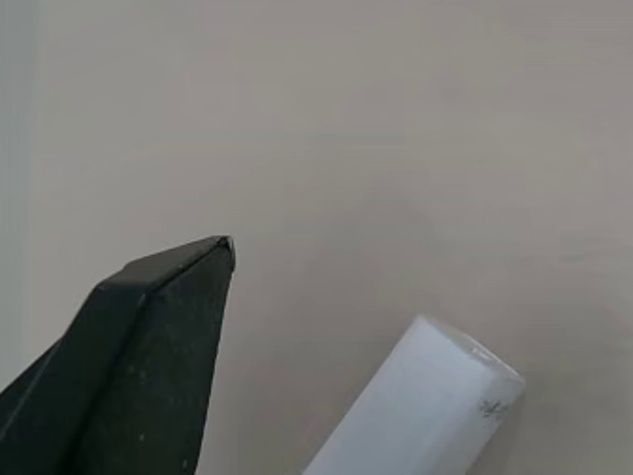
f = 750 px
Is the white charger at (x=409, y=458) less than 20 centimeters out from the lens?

yes

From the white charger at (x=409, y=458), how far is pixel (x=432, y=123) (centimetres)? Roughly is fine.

approx 9 centimeters

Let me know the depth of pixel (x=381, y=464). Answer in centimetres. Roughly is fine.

That's 14 centimeters.

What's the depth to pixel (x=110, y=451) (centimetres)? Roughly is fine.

Somewhere near 7 centimeters.

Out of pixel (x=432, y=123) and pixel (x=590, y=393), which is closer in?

Pixel (x=590, y=393) is nearer.

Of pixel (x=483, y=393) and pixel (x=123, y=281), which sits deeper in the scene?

My answer is pixel (x=483, y=393).

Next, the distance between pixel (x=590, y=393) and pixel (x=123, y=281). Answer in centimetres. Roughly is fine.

Roughly 10 centimeters.

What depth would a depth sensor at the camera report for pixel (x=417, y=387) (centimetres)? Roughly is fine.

It's about 14 centimeters away.

